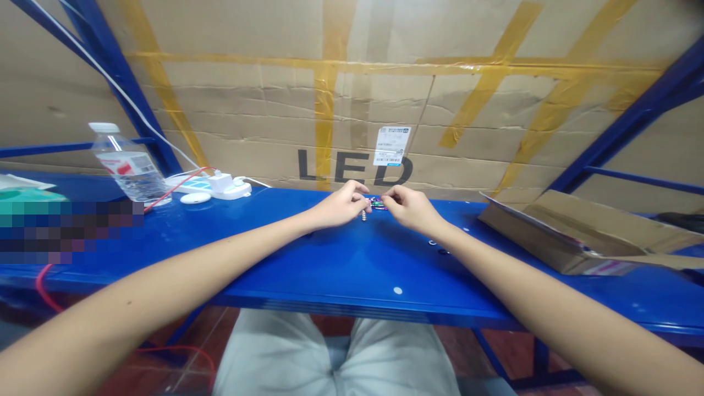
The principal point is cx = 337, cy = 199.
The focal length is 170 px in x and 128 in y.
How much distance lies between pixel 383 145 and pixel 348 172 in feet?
0.454

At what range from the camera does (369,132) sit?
0.436m

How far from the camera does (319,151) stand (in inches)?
19.04

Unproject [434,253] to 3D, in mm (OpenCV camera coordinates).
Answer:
(178, 133, 319)

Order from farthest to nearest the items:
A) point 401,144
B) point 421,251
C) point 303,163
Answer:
point 303,163 → point 401,144 → point 421,251

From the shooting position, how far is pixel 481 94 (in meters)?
0.361

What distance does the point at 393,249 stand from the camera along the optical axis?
31.8 centimetres

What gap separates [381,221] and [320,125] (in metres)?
0.348

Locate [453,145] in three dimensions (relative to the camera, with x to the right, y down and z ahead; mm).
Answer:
(293, -178, 441)

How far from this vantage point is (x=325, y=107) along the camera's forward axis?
0.407m

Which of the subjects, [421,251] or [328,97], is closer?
[421,251]

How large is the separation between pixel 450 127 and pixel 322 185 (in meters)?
0.387

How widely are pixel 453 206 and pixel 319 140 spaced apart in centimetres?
45.8

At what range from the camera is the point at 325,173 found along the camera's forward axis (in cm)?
52.9

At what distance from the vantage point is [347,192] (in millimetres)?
292

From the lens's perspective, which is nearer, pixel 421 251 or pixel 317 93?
pixel 421 251

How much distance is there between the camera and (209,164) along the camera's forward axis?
52.5 cm

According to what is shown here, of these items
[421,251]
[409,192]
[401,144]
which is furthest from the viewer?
[401,144]

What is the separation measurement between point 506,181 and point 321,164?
0.537 meters

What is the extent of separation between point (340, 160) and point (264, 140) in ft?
0.731

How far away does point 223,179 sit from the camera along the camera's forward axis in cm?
44.8

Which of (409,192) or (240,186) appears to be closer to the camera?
(409,192)

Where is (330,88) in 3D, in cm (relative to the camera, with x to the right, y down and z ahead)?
(-1.6, -32.1, 38.2)
